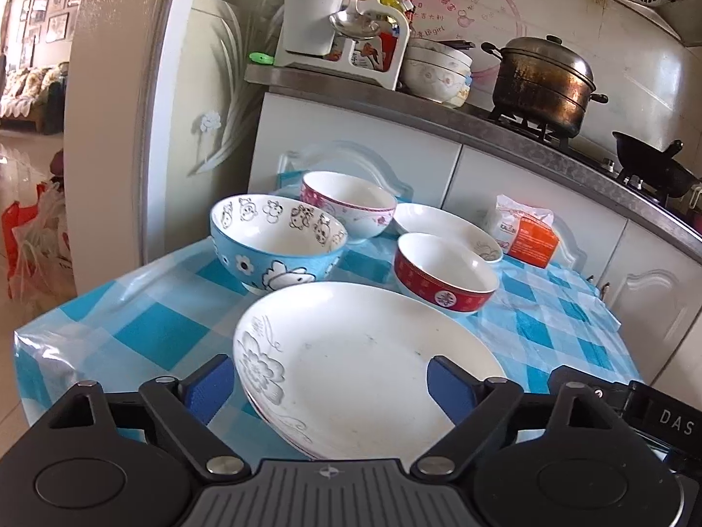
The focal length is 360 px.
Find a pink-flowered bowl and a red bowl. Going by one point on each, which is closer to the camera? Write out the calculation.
Pink-flowered bowl: at (356, 210), depth ≈ 39.2 cm
Red bowl: at (426, 276), depth ≈ 30.7 cm
Depths: 30.7 < 39.2
Closer to the camera: red bowl
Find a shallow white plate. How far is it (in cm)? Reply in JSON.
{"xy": [332, 359], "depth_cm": 23.5}
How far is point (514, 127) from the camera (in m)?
0.74
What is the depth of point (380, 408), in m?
0.20
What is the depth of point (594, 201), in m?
0.56
